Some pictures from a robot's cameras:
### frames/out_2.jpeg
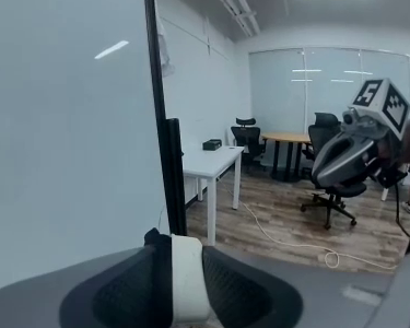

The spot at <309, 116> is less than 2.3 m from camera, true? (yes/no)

No

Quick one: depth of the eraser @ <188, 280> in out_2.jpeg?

0.09 m

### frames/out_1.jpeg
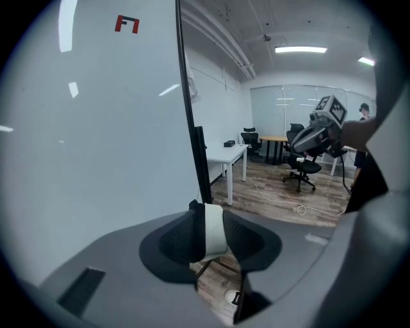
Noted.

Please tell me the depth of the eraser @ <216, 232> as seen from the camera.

0.09 m

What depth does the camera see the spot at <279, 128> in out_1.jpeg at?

2.65 m

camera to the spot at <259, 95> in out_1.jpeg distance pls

2.65 m

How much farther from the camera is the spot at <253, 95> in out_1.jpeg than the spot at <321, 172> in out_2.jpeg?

2.52 m

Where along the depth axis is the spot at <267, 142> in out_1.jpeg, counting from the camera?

2.71 m

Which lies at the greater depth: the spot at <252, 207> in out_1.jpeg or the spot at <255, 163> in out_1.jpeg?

The spot at <255, 163> in out_1.jpeg

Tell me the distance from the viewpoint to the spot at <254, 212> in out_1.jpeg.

1.23 m

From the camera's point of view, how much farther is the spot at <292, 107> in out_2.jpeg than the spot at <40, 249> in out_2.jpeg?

3.08 m

